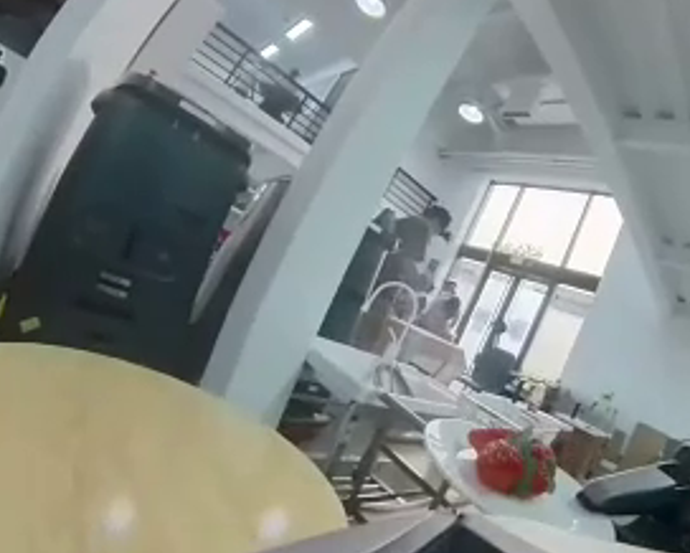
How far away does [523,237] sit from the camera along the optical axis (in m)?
5.492

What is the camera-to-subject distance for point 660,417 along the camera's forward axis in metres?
3.541

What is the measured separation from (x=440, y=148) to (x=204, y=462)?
22.843ft

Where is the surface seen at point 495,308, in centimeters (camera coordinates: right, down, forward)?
(226.3, 46.5, 547.3)

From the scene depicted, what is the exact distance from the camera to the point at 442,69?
3.929 feet

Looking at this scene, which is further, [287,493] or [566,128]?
[566,128]

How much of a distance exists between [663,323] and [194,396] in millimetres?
5436

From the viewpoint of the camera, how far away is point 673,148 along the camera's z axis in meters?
1.722

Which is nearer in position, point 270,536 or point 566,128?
point 270,536

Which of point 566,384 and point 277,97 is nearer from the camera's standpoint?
point 566,384

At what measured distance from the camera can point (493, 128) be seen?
6.309m

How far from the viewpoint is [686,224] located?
8.305 ft

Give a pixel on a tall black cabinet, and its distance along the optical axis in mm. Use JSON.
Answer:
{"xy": [143, 214], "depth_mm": 1175}

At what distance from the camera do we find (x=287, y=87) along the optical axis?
22.081 feet

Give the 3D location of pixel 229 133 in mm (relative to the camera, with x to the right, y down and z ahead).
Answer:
(-379, -454, 1245)

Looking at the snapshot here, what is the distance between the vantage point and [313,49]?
6613 millimetres

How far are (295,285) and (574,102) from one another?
77.88 inches

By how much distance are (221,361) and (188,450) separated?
0.684 m
